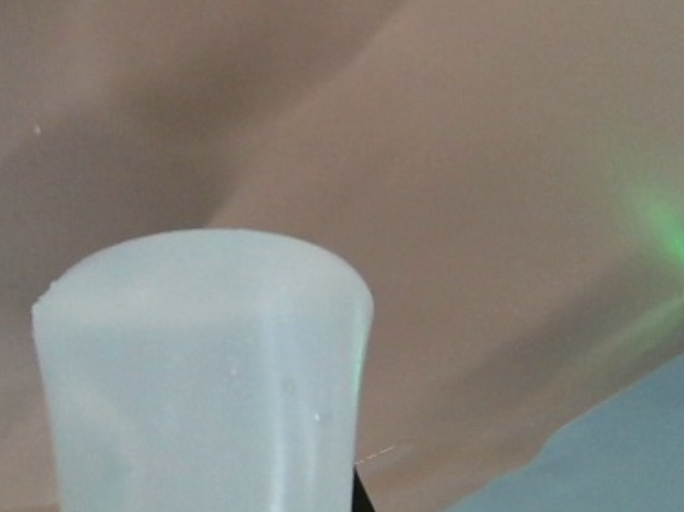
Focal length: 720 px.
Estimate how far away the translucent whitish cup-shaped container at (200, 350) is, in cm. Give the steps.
Actual span ≈ 5.2 cm
Edge pixels: (56, 451), (353, 451)
Apparent span = 353 - 56 = 297 px
Distance = focal length * actual span / apparent span = 720 * 5.2 / 297 = 12.6 cm
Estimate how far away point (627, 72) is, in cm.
25.2
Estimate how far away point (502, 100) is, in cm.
23.7
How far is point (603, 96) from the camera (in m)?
0.259
